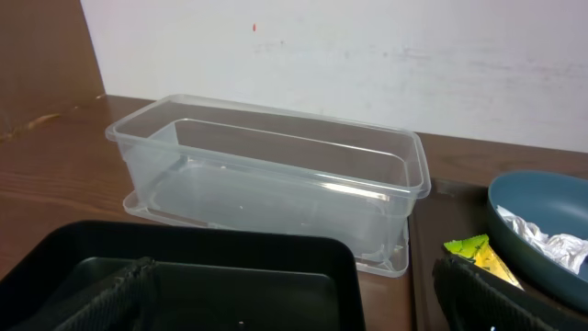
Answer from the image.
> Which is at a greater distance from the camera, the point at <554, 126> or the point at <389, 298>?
point at <554, 126>
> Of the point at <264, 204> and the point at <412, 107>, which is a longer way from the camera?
point at <412, 107>
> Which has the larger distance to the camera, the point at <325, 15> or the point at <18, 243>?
point at <325, 15>
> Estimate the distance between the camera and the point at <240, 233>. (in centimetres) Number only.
27.6
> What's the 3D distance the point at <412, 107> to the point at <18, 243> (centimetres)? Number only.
60.7
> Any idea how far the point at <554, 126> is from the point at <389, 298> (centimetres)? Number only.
52.2
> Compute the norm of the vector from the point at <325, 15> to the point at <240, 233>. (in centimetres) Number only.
42.0
